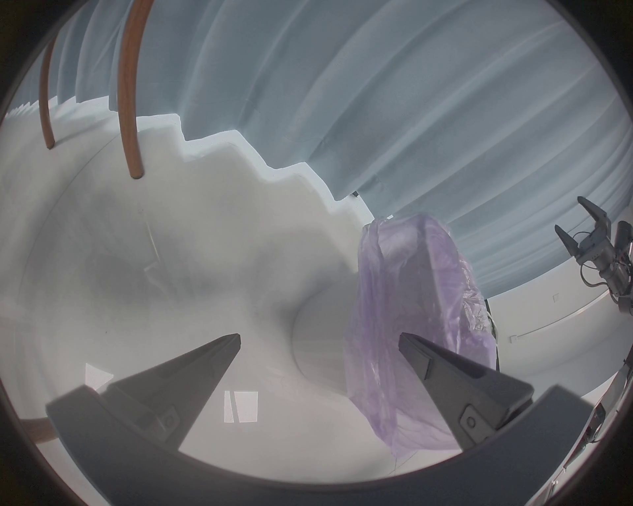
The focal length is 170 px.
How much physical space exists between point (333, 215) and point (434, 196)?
36.5 centimetres

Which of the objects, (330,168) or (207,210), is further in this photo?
(330,168)

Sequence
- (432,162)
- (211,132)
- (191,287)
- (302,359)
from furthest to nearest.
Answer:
(432,162)
(211,132)
(302,359)
(191,287)

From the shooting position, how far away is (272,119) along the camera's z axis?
296 mm

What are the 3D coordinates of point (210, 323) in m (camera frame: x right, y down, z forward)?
(-0.148, 0.097, 0.204)

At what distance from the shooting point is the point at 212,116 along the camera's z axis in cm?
26.4

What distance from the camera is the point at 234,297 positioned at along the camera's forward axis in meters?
0.239

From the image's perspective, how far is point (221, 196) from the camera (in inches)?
11.54

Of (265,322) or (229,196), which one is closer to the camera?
(265,322)

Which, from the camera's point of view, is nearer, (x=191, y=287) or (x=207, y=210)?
(x=191, y=287)

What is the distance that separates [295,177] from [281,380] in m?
0.456

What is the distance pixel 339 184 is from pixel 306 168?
5.07 inches

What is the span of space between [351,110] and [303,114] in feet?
0.450

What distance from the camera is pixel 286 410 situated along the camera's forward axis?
0.200 metres

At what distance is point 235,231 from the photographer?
0.284 meters

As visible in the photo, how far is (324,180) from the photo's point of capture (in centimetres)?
44.7

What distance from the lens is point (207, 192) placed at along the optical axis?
0.918 ft

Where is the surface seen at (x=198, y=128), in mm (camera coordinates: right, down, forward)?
(-248, -264, 264)

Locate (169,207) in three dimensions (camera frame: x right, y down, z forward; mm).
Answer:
(-248, -78, 227)

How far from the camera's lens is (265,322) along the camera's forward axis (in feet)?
0.818

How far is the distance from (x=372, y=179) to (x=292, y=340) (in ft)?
1.523

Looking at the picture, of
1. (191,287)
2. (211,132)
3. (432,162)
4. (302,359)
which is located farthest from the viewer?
(432,162)

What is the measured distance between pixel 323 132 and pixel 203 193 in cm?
30.9
